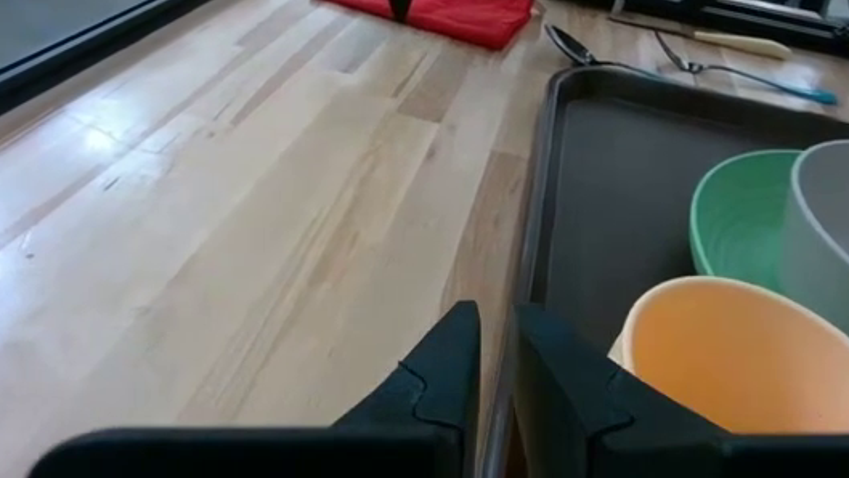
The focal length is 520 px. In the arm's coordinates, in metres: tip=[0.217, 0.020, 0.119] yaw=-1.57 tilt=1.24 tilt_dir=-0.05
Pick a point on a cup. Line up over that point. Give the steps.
Cup: pixel (755, 364)
Spot straight below the gripper: below the picture
Gap right in the picture ≈ 0.106 m
Gap up in the picture ≈ 0.042 m
Picture right, in the arm's axes = (cos(yaw), sin(yaw)) = (cos(-1.57), sin(-1.57)) = (0.001, -1.000)
Picture up, in the arm's axes = (-sin(yaw), cos(yaw)) = (1.000, 0.001)
Move = gap right × picture right + gap up × picture up = 0.106 × (0.001, -1.000) + 0.042 × (1.000, 0.001) = (0.042, -0.106) m
Target = tip + move = (0.217, 0.020) + (0.042, -0.106) = (0.259, -0.086) m
Length of the move = √(0.042² + (-0.106)²) = 0.114 m
Already lined up (within 0.02 m)? 0.114 ≥ 0.02, so no
